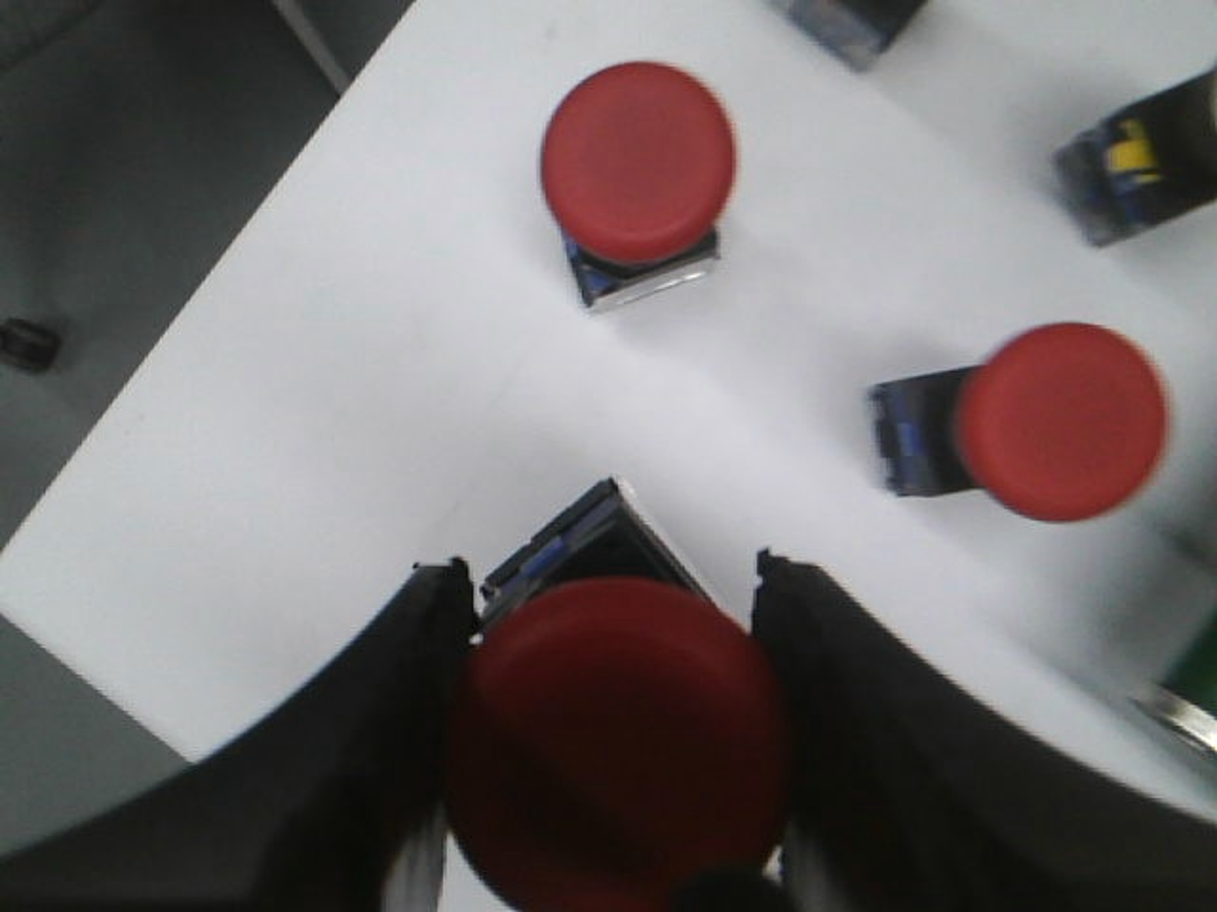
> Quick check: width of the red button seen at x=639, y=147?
3.6 cm
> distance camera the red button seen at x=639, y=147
17.6 cm
